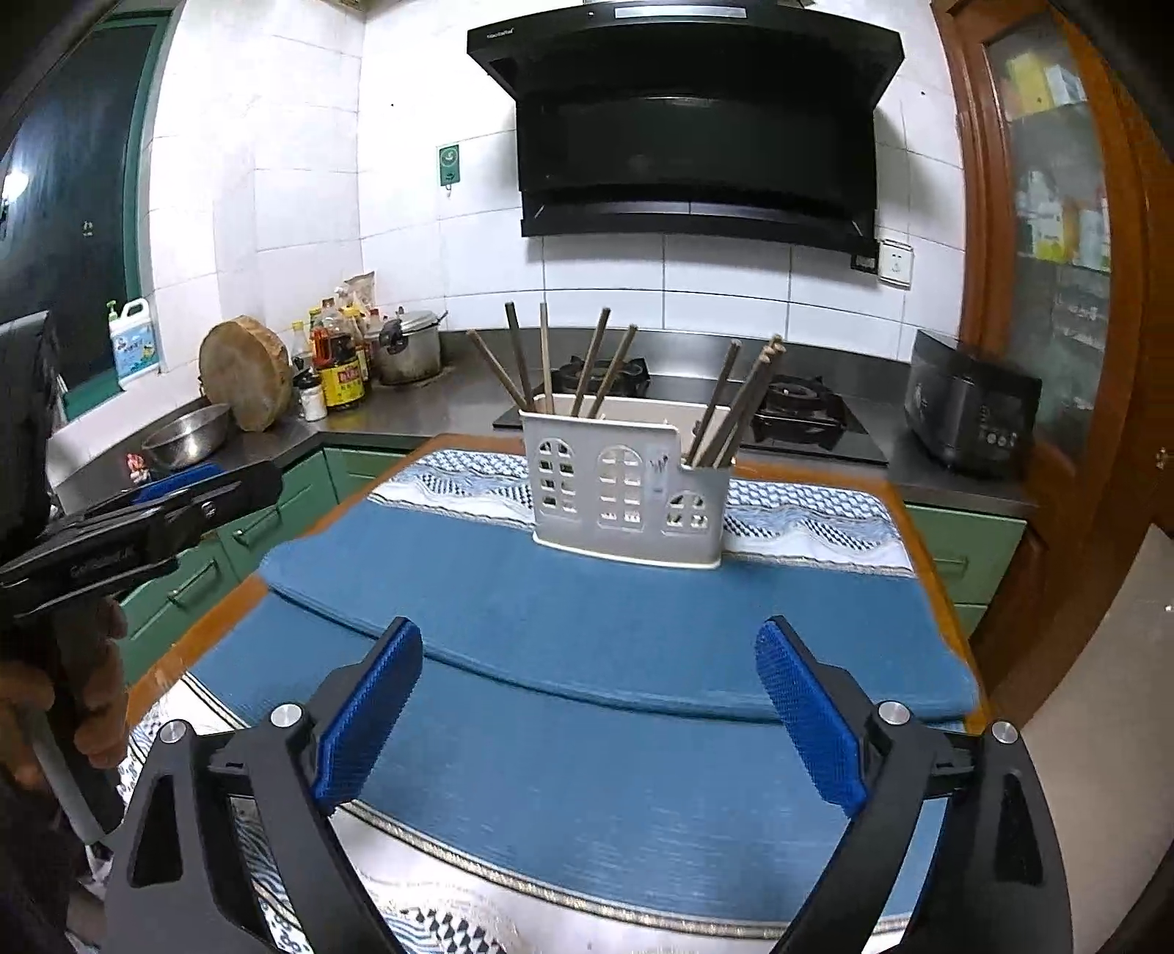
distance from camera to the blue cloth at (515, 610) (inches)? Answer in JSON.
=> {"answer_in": 15}
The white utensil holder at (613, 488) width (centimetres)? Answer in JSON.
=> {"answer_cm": 18}
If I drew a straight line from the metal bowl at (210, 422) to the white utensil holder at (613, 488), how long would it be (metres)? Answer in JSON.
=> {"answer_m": 1.01}
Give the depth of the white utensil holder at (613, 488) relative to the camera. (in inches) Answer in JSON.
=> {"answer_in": 16}
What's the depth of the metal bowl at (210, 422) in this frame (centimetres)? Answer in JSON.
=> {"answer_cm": 79}
